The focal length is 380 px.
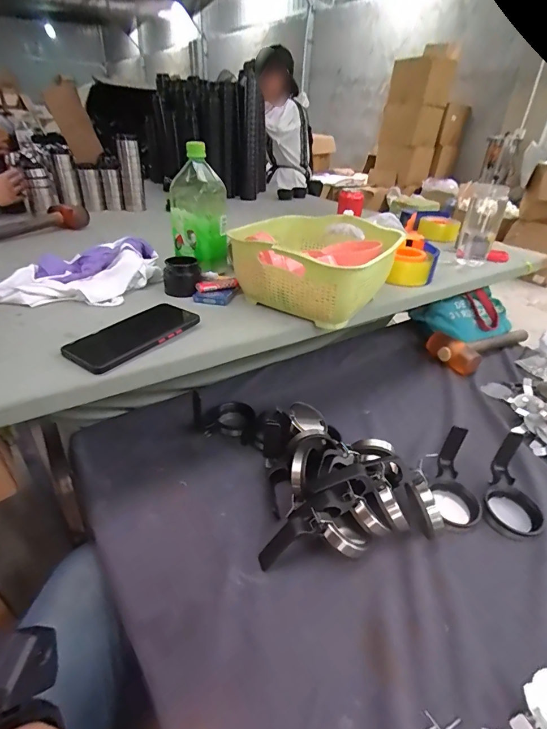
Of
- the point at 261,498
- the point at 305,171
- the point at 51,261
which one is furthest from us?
the point at 305,171

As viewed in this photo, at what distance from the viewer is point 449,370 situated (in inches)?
32.13

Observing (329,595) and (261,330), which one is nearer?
(329,595)

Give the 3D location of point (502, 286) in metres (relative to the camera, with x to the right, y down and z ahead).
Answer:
(1.519, -0.518, 2.524)

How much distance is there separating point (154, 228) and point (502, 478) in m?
1.066

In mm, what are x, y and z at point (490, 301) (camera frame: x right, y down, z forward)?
(524, -153, 920)

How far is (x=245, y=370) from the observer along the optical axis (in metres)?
0.764

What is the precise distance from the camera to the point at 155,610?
1.331ft

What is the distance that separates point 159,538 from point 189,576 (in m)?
0.061

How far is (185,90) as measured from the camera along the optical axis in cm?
170.9

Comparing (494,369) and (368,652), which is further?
(494,369)

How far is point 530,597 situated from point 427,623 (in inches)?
5.38

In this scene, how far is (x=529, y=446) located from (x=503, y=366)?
10.76 inches

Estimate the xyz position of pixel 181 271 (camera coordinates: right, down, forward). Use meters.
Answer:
(-0.152, -0.154, 0.621)

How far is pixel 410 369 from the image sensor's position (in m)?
0.806

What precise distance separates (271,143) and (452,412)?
2135mm

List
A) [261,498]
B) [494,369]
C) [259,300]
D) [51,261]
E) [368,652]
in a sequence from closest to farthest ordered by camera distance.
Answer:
1. [368,652]
2. [261,498]
3. [259,300]
4. [51,261]
5. [494,369]

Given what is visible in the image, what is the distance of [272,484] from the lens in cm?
54.2

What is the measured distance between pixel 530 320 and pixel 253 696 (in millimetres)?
2516

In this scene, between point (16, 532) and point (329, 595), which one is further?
point (16, 532)

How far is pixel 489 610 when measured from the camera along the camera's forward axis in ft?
1.396

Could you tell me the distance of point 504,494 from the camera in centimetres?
53.1

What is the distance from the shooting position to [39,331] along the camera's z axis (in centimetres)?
53.7
